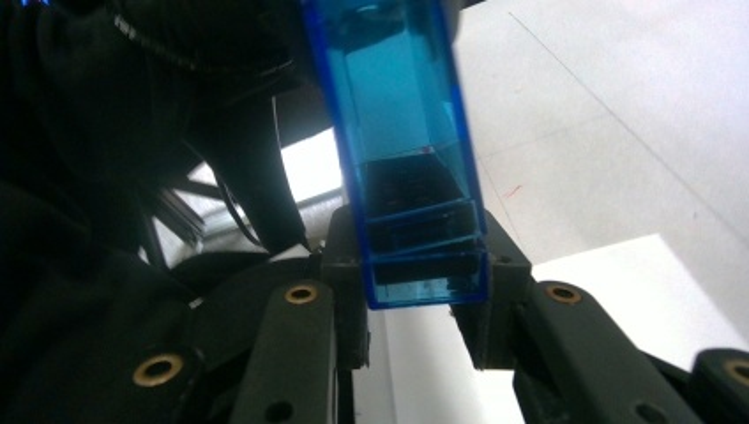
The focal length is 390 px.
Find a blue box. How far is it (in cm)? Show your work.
Location: (380, 39)
Endpoints: (341, 160), (469, 135)
Apparent size = √((469 − 341)² + (160 − 135)²) = 130 px
Physical size ≈ 2.7 cm
Distance from the camera = focal length × physical size / apparent size = 390 × 2.7 / 130 = 8.1 cm
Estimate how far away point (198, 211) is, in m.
1.50
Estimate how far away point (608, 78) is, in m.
0.28
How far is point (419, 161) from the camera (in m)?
0.08
